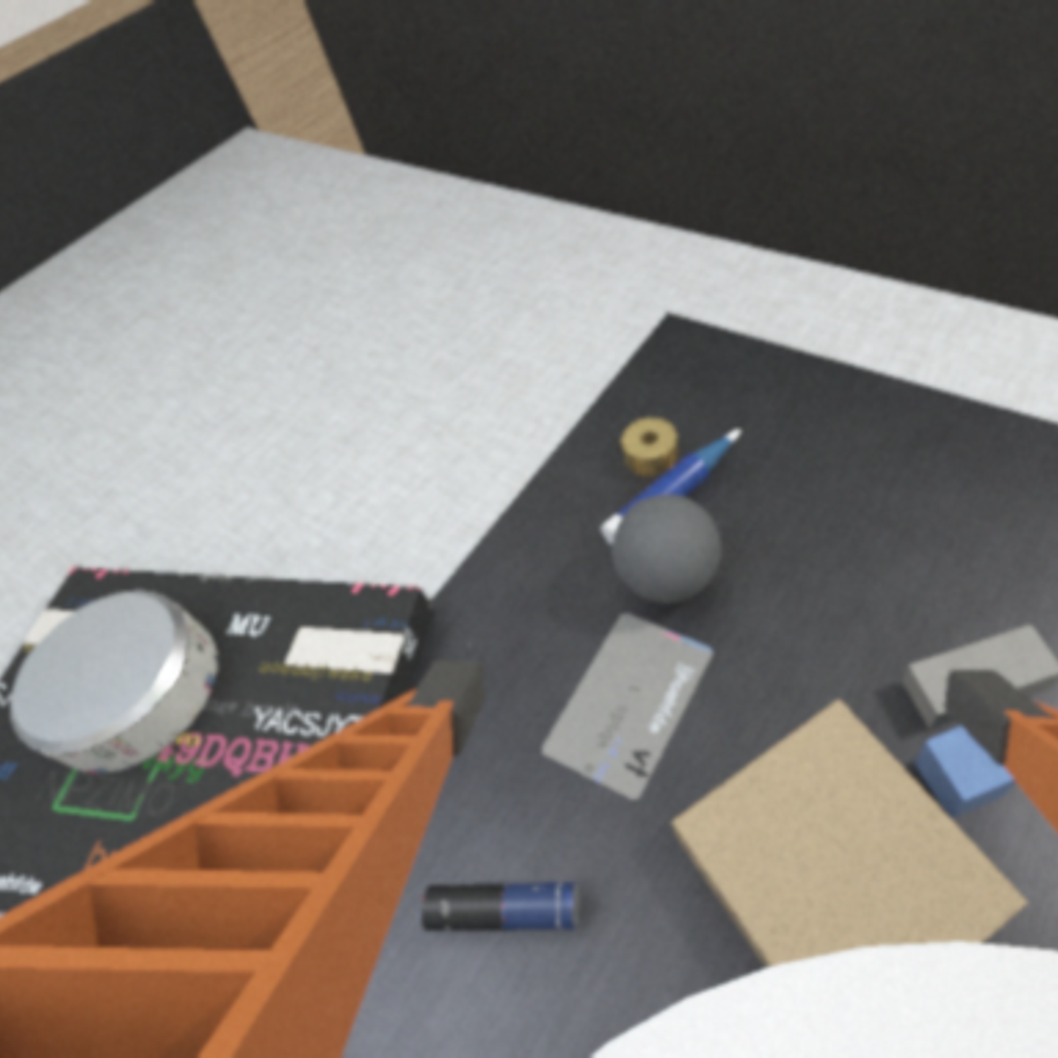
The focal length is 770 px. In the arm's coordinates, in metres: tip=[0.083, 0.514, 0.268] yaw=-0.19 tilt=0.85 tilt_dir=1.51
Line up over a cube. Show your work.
Cube: pixel (962, 772)
Where the gripper would land, going straight down: (730, 916)
Gap right in the picture: about 0.100 m
Gap up in the picture: about 0.049 m
Picture right, in the arm's axes = (cos(yaw), sin(yaw)) = (cos(-0.19), sin(-0.19)) = (0.982, -0.189)
Picture up, in the arm's axes = (-sin(yaw), cos(yaw)) = (0.189, 0.982)
Move = gap right * picture right + gap up * picture up = 0.100 * (0.982, -0.189) + 0.049 * (0.189, 0.982) = (0.107, 0.029) m
Goal = tip + move = (0.083, 0.514) + (0.107, 0.029) = (0.190, 0.543) m
Length of the move = sqrt(0.107^2 + 0.029^2) = 0.111 m
Lined up already (within 0.02 m)? 0.111 >= 0.02, so no
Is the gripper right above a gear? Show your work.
Gear: pixel (651, 447)
Where the gripper would land, going straight down: (730, 916)
Gap right in the picture: about -0.029 m
Gap up in the picture: about 0.253 m
Picture right, in the arm's axes = (cos(yaw), sin(yaw)) = (cos(-0.19), sin(-0.19)) = (0.982, -0.189)
Picture up, in the arm's axes = (-sin(yaw), cos(yaw)) = (0.189, 0.982)
Move = gap right * picture right + gap up * picture up = -0.029 * (0.982, -0.189) + 0.253 * (0.189, 0.982) = (0.019, 0.254) m
Goal = tip + move = (0.083, 0.514) + (0.019, 0.254) = (0.102, 0.768) m
Length of the move = sqrt(0.019^2 + 0.254^2) = 0.255 m
Lined up (within 0.02 m)? 0.255 >= 0.02, so no
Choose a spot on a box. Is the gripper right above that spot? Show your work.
Box: pixel (838, 852)
Where the gripper would land, going straight down: (730, 916)
Gap right in the picture: about 0.045 m
Gap up in the picture: about 0.020 m
Picture right, in the arm's axes = (cos(yaw), sin(yaw)) = (cos(-0.19), sin(-0.19)) = (0.982, -0.189)
Picture up, in the arm's axes = (-sin(yaw), cos(yaw)) = (0.189, 0.982)
Move = gap right * picture right + gap up * picture up = 0.045 * (0.982, -0.189) + 0.020 * (0.189, 0.982) = (0.048, 0.011) m
Goal = tip + move = (0.083, 0.514) + (0.048, 0.011) = (0.131, 0.525) m
Length of the move = sqrt(0.048^2 + 0.011^2) = 0.049 m
Lined up (within 0.02 m)? 0.049 >= 0.02, so no
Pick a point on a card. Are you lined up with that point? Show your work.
Card: pixel (629, 706)
Where the gripper would land, going straight down: (730, 916)
Gap right in the picture: about -0.044 m
Gap up in the picture: about 0.094 m
Picture right, in the arm's axes = (cos(yaw), sin(yaw)) = (cos(-0.19), sin(-0.19)) = (0.982, -0.189)
Picture up, in the arm's axes = (-sin(yaw), cos(yaw)) = (0.189, 0.982)
Move = gap right * picture right + gap up * picture up = -0.044 * (0.982, -0.189) + 0.094 * (0.189, 0.982) = (-0.025, 0.101) m
Goal = tip + move = (0.083, 0.514) + (-0.025, 0.101) = (0.058, 0.615) m
Length of the move = sqrt((-0.025)^2 + 0.101^2) = 0.104 m
Lined up (within 0.02 m)? 0.104 >= 0.02, so no
